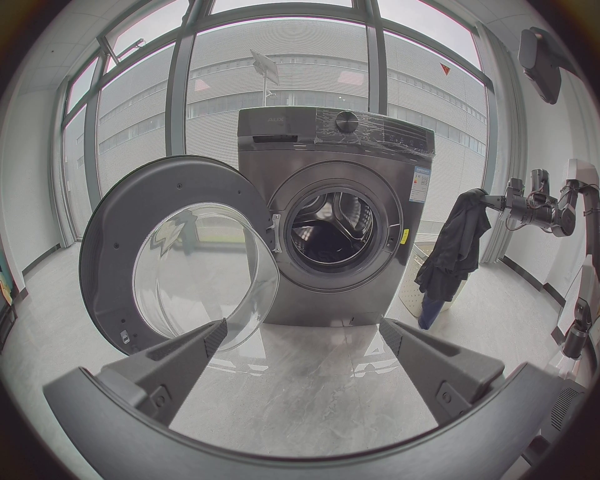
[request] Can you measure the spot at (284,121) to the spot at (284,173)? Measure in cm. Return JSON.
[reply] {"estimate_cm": 14.1}
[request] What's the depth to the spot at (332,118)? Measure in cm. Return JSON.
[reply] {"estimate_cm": 35.7}
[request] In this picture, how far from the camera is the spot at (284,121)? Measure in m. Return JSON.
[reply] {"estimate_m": 0.361}
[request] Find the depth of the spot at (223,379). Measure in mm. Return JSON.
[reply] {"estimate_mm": 443}
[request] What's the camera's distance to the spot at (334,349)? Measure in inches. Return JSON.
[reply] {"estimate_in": 23.2}
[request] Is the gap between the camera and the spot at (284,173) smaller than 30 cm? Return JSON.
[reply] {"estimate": false}
